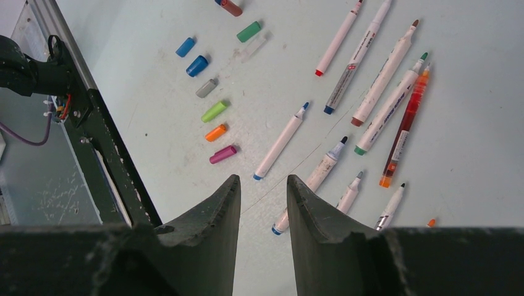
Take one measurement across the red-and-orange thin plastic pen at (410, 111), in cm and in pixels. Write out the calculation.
Physical size ≈ 12.0 cm
Edges: (384, 186), (427, 65)
Apparent size = √((427 − 384)² + (186 − 65)²) = 128 px
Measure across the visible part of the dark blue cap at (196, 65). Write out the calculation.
Physical size ≈ 3.3 cm
Edges: (188, 74), (204, 58)
Apparent size = √((204 − 188)² + (74 − 58)²) = 23 px
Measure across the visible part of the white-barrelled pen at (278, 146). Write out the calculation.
Physical size ≈ 11.2 cm
Edges: (255, 180), (308, 103)
Apparent size = √((308 − 255)² + (180 − 103)²) = 93 px
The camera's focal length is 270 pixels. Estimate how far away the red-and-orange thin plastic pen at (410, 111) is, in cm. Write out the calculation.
Distance from the camera = focal length × physical size / apparent size = 270 × 12.0 / 128 = 25.3 cm
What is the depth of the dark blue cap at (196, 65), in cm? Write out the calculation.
Distance from the camera = focal length × physical size / apparent size = 270 × 3.3 / 23 = 38.7 cm
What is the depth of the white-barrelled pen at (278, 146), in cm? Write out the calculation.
Distance from the camera = focal length × physical size / apparent size = 270 × 11.2 / 93 = 32.5 cm
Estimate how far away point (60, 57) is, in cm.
56.0
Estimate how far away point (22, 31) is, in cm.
66.4
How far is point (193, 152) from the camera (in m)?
0.39
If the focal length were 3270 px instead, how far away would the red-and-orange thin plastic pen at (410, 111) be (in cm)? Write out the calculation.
Distance from the camera = focal length × physical size / apparent size = 3270 × 12.0 / 128 = 306.6 cm
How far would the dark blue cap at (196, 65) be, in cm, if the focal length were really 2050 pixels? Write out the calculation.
Distance from the camera = focal length × physical size / apparent size = 2050 × 3.3 / 23 = 294.1 cm
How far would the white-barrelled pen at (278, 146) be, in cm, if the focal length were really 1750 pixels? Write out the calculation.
Distance from the camera = focal length × physical size / apparent size = 1750 × 11.2 / 93 = 210.8 cm
